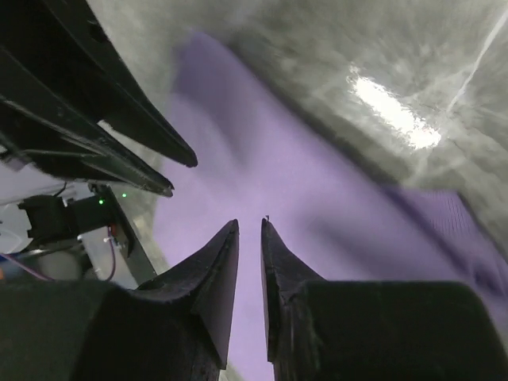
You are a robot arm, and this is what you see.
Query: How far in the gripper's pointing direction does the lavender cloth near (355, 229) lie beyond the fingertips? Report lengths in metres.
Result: 0.008 m ahead.
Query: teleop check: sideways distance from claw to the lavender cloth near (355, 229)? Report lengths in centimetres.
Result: Something like 5.5 cm right.
